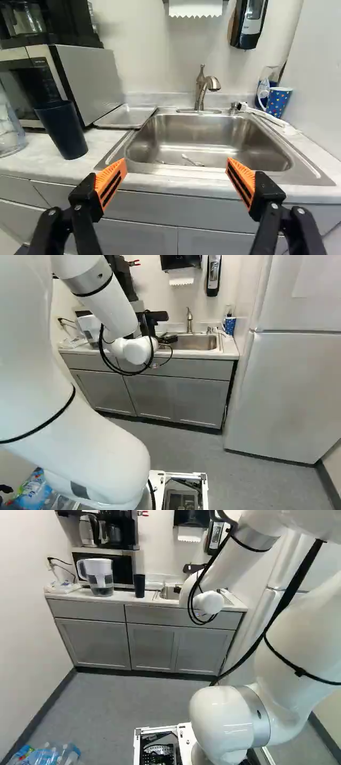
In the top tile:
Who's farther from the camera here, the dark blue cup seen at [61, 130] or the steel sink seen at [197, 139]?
The steel sink.
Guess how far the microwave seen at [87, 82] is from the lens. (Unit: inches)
20.6 inches.
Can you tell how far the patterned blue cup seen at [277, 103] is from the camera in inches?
23.5 inches.
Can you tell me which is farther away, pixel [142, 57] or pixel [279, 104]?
Pixel [142, 57].
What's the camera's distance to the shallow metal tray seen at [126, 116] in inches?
27.2 inches.
